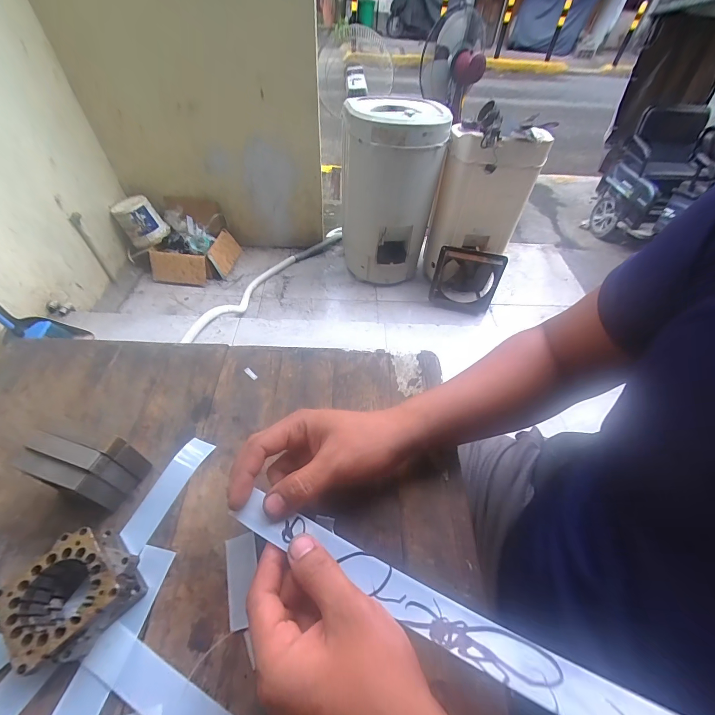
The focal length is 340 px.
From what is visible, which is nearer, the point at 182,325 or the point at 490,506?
the point at 490,506

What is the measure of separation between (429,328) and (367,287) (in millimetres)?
572

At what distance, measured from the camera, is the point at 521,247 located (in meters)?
2.24

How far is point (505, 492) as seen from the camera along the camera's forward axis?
472 millimetres

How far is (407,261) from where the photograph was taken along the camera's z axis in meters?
1.82

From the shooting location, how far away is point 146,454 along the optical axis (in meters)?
0.36

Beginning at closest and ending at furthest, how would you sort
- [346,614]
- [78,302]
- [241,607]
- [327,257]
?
[346,614]
[241,607]
[78,302]
[327,257]

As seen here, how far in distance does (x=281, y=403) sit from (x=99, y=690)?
26.3 cm

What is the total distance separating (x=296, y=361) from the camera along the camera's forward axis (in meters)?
0.44

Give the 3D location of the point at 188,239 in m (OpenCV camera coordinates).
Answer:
(-0.909, -0.632, 1.825)

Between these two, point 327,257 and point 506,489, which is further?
point 327,257

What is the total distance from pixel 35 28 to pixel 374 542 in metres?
2.19

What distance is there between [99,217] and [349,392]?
197.2cm

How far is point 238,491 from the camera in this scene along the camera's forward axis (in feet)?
0.84

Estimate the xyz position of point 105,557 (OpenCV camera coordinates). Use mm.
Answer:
(-198, 158, 268)

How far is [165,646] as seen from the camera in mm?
265

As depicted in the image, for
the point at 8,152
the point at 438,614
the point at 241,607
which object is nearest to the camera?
the point at 438,614

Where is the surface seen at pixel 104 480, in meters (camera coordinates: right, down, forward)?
(-0.220, 0.107, 0.295)

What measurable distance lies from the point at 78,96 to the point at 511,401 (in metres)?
2.23

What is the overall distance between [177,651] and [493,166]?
1.66 metres

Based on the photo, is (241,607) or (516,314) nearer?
(241,607)

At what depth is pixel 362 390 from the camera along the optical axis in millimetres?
418

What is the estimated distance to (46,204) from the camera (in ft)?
4.60
